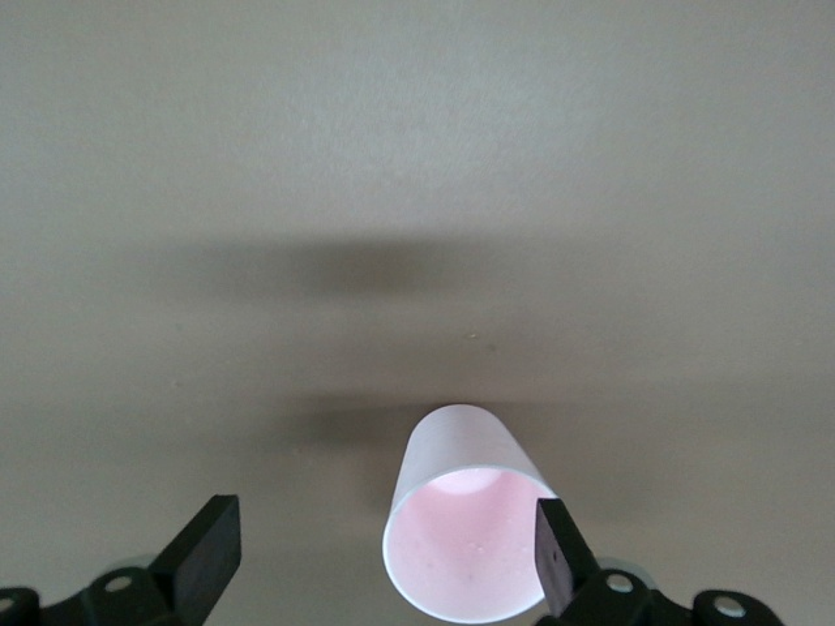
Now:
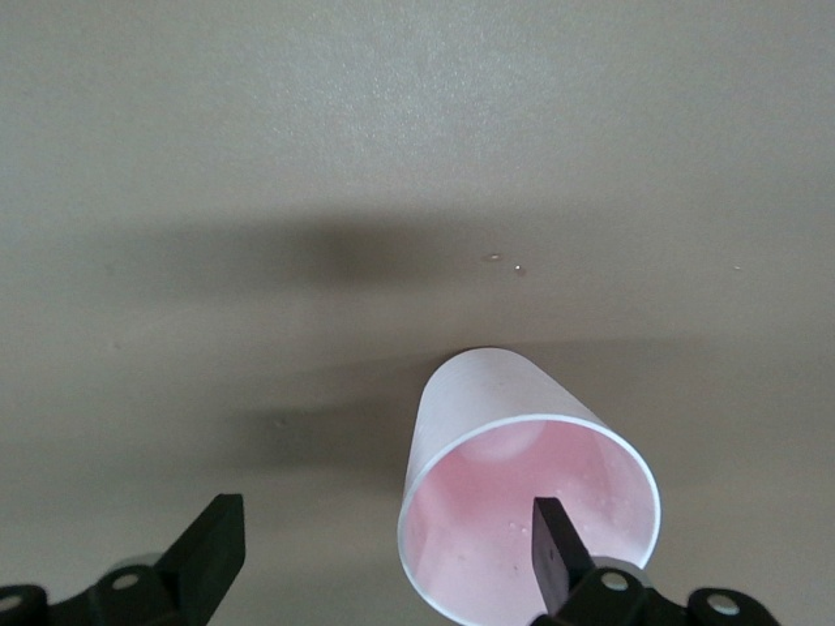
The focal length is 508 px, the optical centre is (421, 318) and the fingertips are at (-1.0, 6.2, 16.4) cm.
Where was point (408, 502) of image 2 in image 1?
[393, 518]
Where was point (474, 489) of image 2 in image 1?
[444, 514]
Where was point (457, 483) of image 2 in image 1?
[432, 507]
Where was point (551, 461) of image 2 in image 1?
[503, 500]
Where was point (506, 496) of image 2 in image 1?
[469, 522]
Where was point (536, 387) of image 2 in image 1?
[499, 444]
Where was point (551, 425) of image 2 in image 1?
[506, 475]
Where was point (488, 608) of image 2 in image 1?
[448, 606]
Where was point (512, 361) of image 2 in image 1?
[483, 418]
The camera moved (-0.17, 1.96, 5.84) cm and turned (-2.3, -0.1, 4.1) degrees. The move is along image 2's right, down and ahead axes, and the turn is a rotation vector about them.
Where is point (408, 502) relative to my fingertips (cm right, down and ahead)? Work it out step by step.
Match in image 1: (393, 518)
Lens distortion: small
Without the rotation = (393, 518) rotated by (2.3, 0.1, -4.1) degrees = (408, 496)
Shift in y = 496 − 502 = -6 px, too small to triangulate
Depth ≈ 13.6 cm
Right of the camera = (x − centre x) × depth / focal length = (408 − 421) × 13.6 / 508 = -0.3 cm
Down from the camera = (y − centre y) × depth / focal length = (502 − 318) × 13.6 / 508 = 4.9 cm
Offset = (right, down, depth) − fingertips = (-0.3, 4.9, 13.6) − (-1.0, 6.2, 16.4) = (0.7, -1.3, -2.8) cm
Between the fingers? maybe
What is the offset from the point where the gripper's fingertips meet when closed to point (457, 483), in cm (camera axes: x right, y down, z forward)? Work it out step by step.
Match in image 1: (432, 507)
Lens distortion: small, but the parallax is too slight for a reliable depth
Depth ≈ 20.5 cm
Right of the camera = (x − centre x) × depth / focal length = (457 − 421) × 20.5 / 508 = 1.5 cm
Down from the camera = (y − centre y) × depth / focal length = (483 − 318) × 20.5 / 508 = 6.7 cm
Offset = (right, down, depth) − fingertips = (1.5, 6.7, 20.5) − (-1.0, 6.2, 16.4) = (2.5, 0.5, 4.1) cm
Between the fingers? no
